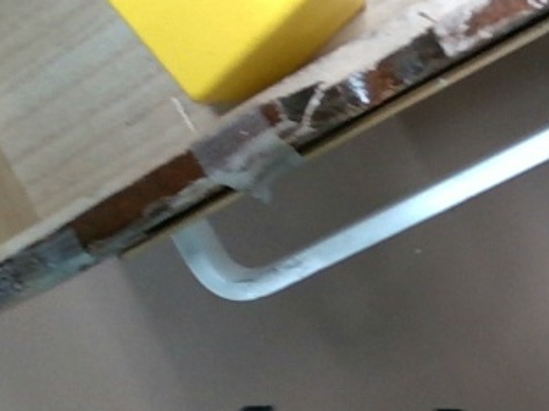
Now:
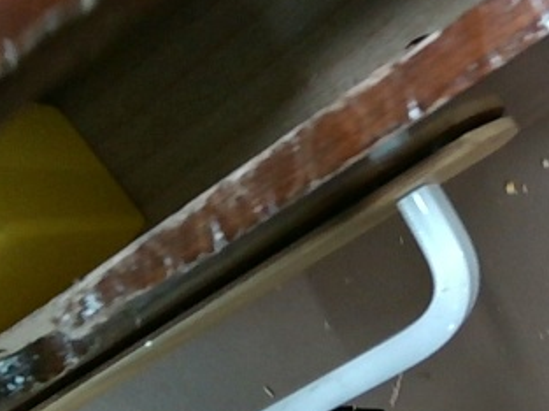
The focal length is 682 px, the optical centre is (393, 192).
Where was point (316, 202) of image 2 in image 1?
moved
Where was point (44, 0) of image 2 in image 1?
out of view
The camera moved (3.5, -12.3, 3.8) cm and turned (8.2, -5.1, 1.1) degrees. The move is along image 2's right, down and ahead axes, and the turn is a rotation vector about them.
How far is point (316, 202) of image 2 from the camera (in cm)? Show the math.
In image 1: it moved, so can't triangulate
Estimated depth ~ 12.6 cm
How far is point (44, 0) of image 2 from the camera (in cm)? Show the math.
In image 1: out of view, so can't triangulate
Estimated depth ~ 9.9 cm
